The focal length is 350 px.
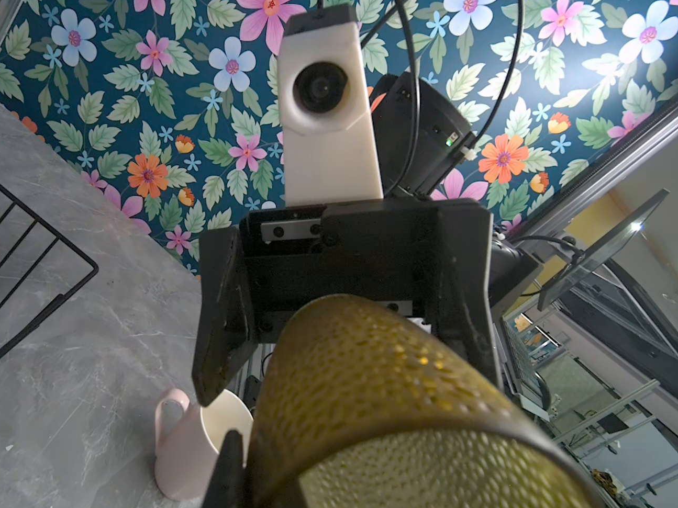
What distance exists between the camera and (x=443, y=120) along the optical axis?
9.87 inches

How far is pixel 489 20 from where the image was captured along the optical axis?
2.239 ft

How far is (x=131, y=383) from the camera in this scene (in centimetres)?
40.9

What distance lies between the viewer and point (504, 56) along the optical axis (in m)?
0.708

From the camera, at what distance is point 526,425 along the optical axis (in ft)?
0.249

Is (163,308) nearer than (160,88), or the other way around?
(163,308)

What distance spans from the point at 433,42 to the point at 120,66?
0.578 m

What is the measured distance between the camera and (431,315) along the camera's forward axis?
177 mm

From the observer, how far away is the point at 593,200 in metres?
0.810

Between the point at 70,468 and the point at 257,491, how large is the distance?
0.358 meters

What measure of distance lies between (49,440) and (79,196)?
0.441m

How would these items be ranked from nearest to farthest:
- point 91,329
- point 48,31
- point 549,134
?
point 91,329 → point 48,31 → point 549,134

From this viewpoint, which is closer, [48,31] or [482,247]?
[482,247]

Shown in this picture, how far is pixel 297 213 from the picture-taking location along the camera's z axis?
0.183m

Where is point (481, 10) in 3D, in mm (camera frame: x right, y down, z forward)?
(235, -397, 674)

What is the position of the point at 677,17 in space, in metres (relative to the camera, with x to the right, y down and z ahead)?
(0.548, -0.373, 0.729)

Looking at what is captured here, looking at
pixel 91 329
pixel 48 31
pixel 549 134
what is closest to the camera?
pixel 91 329

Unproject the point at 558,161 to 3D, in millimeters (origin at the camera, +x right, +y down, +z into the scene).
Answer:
(410, -170, 796)

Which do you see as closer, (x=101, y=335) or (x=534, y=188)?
(x=101, y=335)

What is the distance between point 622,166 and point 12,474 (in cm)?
101.9

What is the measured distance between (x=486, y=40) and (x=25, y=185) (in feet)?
2.707

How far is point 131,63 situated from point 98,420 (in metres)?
0.576

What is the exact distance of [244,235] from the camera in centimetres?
18.3
